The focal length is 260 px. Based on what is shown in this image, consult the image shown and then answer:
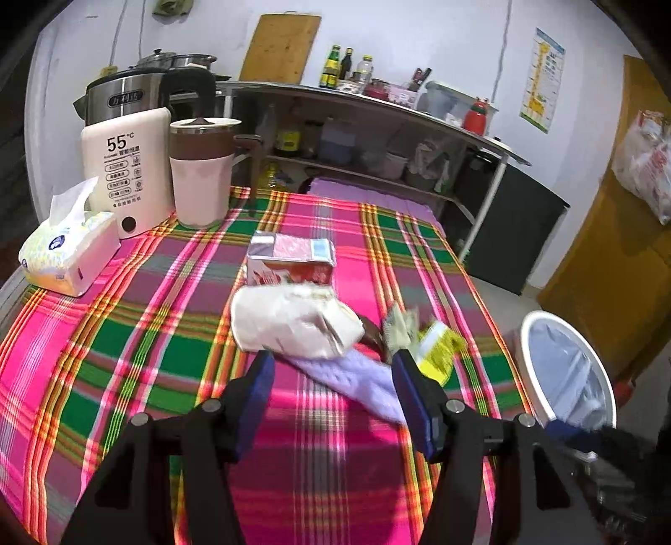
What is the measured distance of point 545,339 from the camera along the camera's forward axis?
12.01 inches

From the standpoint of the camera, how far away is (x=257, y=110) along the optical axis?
91.6 cm

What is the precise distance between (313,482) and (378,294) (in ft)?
0.622

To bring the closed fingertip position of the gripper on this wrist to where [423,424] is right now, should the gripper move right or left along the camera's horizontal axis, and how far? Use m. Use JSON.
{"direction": "right", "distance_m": 0.030}

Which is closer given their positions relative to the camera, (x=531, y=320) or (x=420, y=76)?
(x=531, y=320)

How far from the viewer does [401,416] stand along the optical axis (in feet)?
0.492

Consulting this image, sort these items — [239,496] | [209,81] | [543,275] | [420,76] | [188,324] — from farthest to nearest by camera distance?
[543,275] → [420,76] → [209,81] → [188,324] → [239,496]

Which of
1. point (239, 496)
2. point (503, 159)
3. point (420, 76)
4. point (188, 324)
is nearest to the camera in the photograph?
point (239, 496)

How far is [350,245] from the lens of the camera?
325 mm

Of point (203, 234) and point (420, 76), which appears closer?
point (203, 234)

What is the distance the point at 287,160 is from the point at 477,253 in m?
1.081

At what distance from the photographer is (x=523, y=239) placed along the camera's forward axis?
112.5cm

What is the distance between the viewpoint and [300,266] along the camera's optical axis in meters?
0.207

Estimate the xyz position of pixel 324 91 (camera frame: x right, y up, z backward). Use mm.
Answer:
(-22, 603, -622)

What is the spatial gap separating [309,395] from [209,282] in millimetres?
143

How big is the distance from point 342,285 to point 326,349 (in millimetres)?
118

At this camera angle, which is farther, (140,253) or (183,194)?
(183,194)

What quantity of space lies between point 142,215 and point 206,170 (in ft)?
0.354

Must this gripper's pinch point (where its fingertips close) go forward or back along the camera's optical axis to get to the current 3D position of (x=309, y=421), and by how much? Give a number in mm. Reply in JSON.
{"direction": "forward", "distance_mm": 23}

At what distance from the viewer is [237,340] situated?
0.592 ft

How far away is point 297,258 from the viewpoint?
202 mm

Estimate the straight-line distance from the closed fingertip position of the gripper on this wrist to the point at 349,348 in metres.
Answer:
0.023

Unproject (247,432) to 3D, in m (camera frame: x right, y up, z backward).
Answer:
(-0.028, -0.048, -0.074)

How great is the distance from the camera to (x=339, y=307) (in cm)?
15.6

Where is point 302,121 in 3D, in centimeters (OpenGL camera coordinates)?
(-12.7, 73.5, -96.2)

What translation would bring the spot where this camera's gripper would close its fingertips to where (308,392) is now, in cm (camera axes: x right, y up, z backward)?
(-1.6, -3.8, -4.0)

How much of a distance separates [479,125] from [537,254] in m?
0.935
